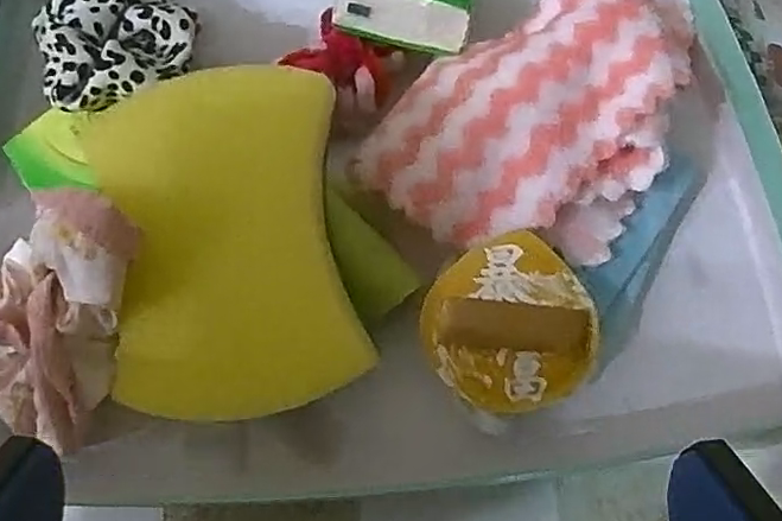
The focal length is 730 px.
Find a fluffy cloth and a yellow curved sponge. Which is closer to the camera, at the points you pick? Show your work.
Fluffy cloth: pixel (534, 128), depth: about 21.3 cm
Yellow curved sponge: pixel (237, 316), depth: about 19.2 cm
Compare the depths: 19.2 < 21.3
Closer to the camera: yellow curved sponge
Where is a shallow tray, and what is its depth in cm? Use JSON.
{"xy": [738, 348], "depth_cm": 23.0}
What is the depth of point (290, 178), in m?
0.197
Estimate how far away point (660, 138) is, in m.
0.211
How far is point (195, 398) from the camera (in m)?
0.193
